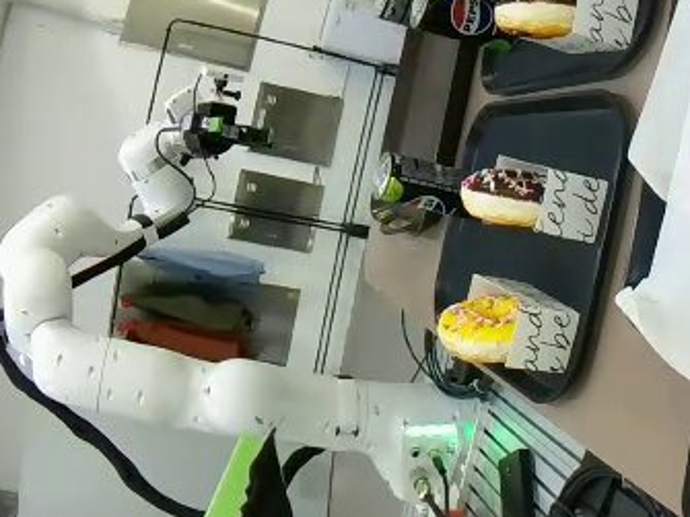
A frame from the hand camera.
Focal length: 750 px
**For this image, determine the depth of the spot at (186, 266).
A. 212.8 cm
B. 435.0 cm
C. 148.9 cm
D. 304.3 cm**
B

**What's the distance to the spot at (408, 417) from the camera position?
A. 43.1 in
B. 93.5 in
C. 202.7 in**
A

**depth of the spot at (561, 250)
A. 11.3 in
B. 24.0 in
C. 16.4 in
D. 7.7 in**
B

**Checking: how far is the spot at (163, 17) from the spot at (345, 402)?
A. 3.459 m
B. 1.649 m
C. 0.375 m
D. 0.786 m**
A

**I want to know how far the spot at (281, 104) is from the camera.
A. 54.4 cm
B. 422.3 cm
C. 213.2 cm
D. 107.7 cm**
B

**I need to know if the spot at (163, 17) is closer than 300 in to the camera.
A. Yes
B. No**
A

